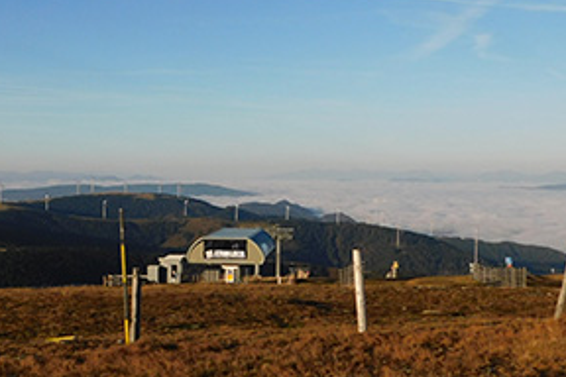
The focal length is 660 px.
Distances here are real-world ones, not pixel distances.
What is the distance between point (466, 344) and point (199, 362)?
24.6ft

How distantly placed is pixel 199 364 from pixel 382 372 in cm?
440

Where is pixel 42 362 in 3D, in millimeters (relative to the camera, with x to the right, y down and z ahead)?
(-6511, 4725, 17100)

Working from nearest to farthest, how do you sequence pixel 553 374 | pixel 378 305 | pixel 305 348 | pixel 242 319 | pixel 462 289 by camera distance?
pixel 553 374
pixel 305 348
pixel 242 319
pixel 378 305
pixel 462 289

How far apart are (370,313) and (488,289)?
23.3 metres

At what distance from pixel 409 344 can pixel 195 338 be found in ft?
25.6

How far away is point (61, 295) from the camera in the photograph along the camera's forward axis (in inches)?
1736

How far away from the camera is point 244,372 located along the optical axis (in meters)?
15.6

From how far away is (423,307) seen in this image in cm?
4117

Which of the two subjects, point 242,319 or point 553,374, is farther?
point 242,319

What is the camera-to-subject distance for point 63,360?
56.7 feet

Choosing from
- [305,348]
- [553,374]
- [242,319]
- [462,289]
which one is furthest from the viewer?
[462,289]

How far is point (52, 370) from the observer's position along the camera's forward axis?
52.1 feet

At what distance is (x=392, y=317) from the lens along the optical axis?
35.4m

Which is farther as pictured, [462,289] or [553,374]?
[462,289]

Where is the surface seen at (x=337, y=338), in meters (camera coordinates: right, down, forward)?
(1.59, 4.71, 21.06)

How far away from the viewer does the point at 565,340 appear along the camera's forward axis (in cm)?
1834

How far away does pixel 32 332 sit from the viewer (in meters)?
29.3

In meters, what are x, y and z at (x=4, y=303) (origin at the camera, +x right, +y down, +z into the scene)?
(-17.40, 7.24, 39.28)

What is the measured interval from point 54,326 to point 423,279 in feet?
173

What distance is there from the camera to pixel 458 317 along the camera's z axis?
3611 centimetres

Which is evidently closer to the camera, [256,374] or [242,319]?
[256,374]

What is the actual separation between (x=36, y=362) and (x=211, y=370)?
504cm
